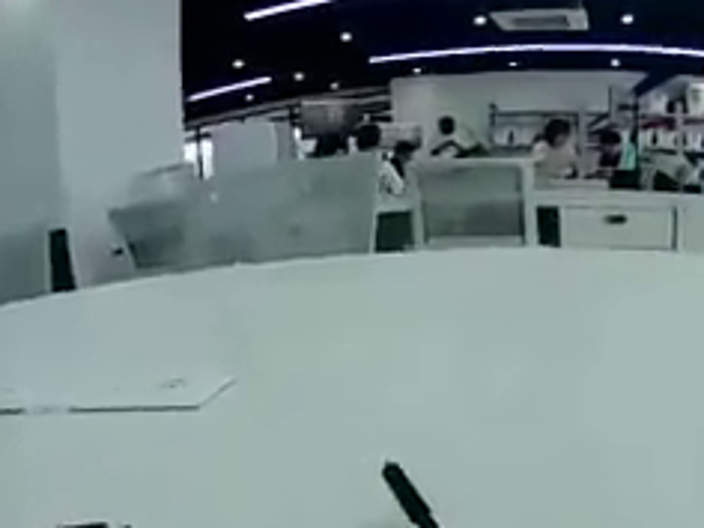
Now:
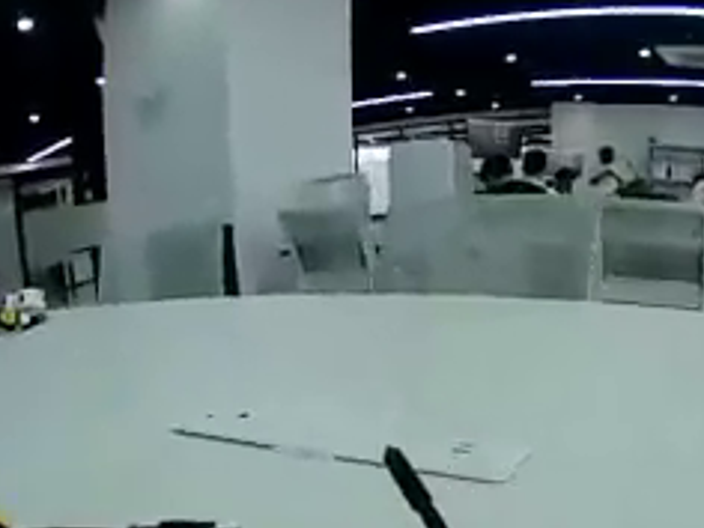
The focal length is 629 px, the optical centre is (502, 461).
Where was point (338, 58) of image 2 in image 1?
[168, 50]
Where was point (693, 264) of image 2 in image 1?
[515, 217]
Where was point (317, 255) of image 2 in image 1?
[149, 250]
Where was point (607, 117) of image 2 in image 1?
[447, 88]
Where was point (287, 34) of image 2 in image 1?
[116, 31]
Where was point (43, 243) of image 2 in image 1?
out of view
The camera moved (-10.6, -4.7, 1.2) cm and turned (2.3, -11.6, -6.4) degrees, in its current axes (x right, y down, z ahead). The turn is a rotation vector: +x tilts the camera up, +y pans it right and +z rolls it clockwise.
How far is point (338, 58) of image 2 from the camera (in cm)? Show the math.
Match in image 1: (168, 50)
Lens distortion: too large to triangulate
Depth ≈ 291.2 cm
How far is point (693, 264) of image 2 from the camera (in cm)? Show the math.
Match in image 1: (515, 217)
Lens distortion: too large to triangulate
Depth ≈ 202.6 cm
